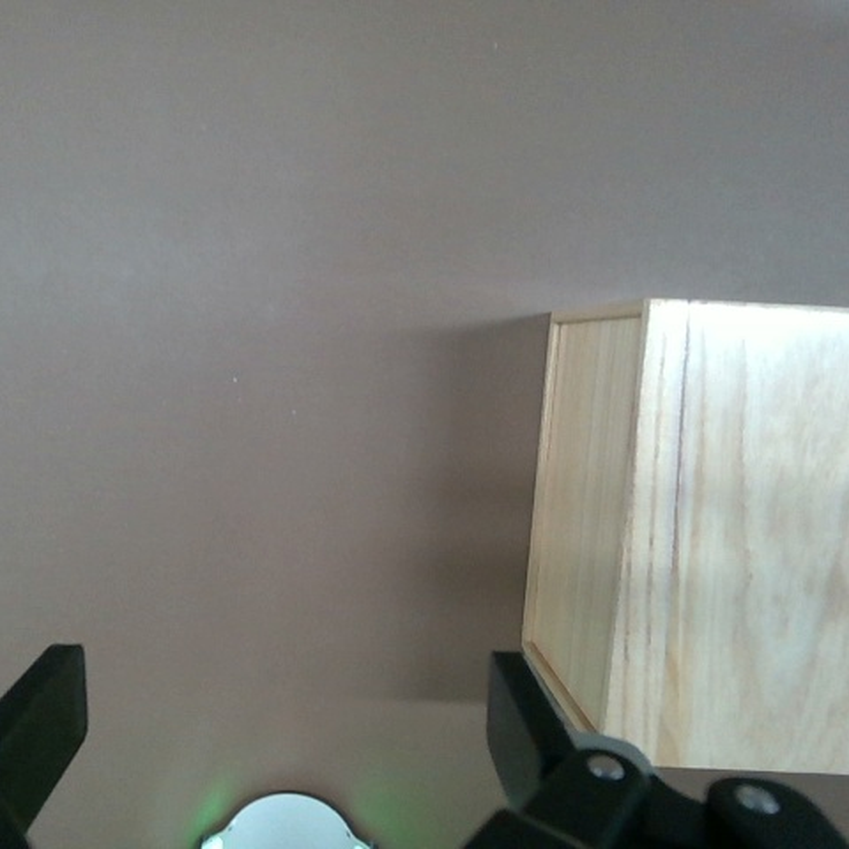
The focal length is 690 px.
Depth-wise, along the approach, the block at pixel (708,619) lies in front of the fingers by 32.1 cm.
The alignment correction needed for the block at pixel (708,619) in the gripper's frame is 28.3 cm right and 10.2 cm down.
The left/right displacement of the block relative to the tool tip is 28.3 cm right.
